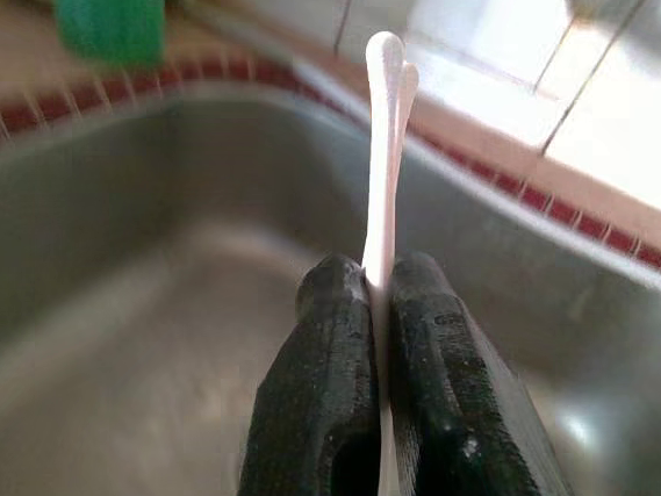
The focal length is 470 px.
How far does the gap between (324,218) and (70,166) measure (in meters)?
0.178

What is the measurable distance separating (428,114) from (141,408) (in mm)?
285

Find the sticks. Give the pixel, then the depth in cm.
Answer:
(383, 144), 8.8 cm

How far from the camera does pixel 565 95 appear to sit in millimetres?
329

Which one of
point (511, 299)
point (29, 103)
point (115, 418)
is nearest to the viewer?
point (29, 103)

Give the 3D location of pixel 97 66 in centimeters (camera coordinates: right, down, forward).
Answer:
(-13.6, -10.5, 26.9)

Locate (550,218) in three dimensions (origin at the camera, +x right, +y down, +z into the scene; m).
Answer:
(0.136, -0.018, 0.287)

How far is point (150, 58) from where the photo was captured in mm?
285

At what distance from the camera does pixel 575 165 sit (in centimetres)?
34.6

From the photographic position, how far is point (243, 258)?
0.387 metres

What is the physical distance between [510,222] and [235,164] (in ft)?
0.652

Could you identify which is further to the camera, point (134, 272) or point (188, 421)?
point (134, 272)

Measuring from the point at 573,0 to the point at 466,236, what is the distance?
0.485 feet

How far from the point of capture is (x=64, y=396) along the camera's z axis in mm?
284

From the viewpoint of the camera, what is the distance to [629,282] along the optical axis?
0.279 m

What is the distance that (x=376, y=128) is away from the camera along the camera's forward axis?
0.089 metres

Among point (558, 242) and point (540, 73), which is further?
point (540, 73)

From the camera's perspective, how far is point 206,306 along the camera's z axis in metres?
0.359
